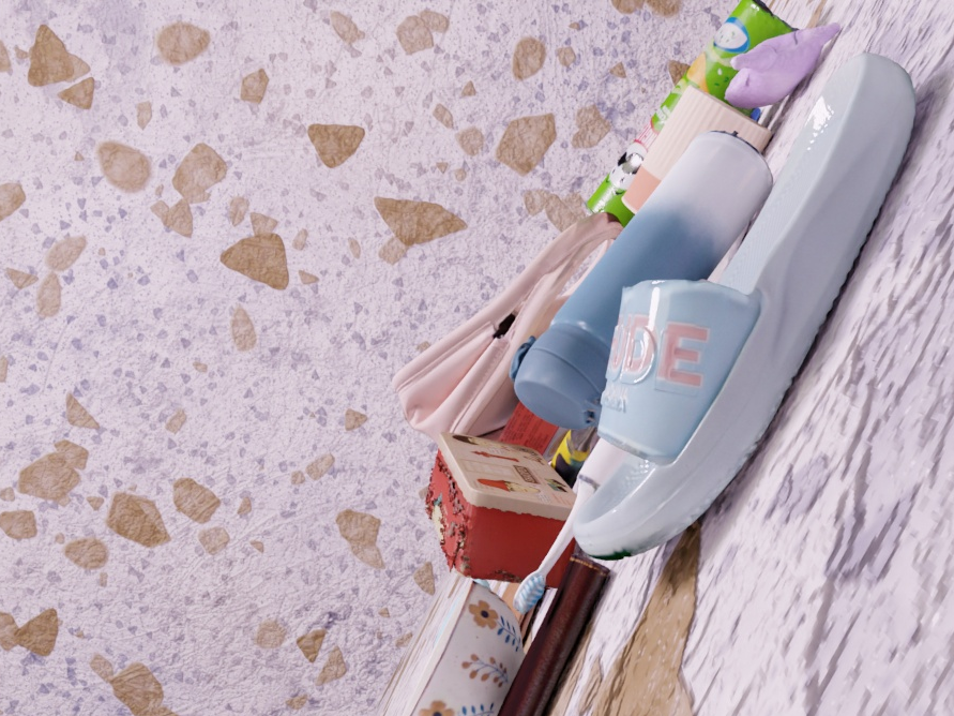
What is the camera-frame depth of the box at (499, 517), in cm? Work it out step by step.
Edges: (499, 441), (499, 581)
Real size parallel to the image plane ≈ 10.3 cm
Size in pixels = 581 - 441 = 140 px
Focal length ≈ 980 px
Distance = focal length × real size / size in pixels = 980 × 10.3 / 140 = 72.1 cm
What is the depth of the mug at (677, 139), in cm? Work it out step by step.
Edges: (710, 94), (635, 212)
Real size parallel to the image plane ≈ 11.5 cm
Size in pixels = √((710 - 635)² + (212 - 94)²) = 140 px
Distance = focal length × real size / size in pixels = 980 × 11.5 / 140 = 80.5 cm
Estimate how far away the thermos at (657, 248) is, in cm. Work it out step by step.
Edges: (745, 140), (532, 414)
Real size parallel to the image plane ≈ 21.8 cm
Size in pixels = √((745 - 532)² + (414 - 140)²) = 347 px
Distance = focal length × real size / size in pixels = 980 × 21.8 / 347 = 61.6 cm
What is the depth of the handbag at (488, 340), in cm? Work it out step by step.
Edges: (403, 413), (621, 227)
Real size parallel to the image plane ≈ 24.8 cm
Size in pixels = √((621 - 403)² + (413 - 227)²) = 287 px
Distance = focal length × real size / size in pixels = 980 × 24.8 / 287 = 84.7 cm
